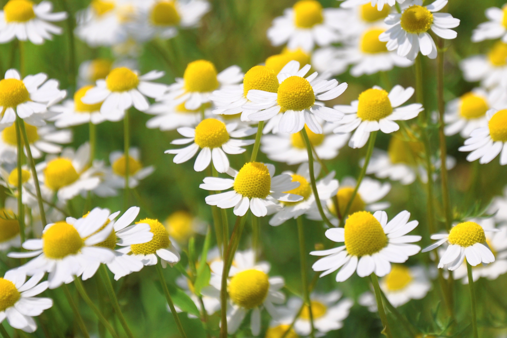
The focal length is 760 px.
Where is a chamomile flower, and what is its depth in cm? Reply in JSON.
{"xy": [368, 244], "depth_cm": 14.7}
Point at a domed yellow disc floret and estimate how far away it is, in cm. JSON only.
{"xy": [364, 234], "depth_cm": 14.6}
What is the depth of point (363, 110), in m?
0.171
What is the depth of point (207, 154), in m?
0.166
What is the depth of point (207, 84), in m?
0.193
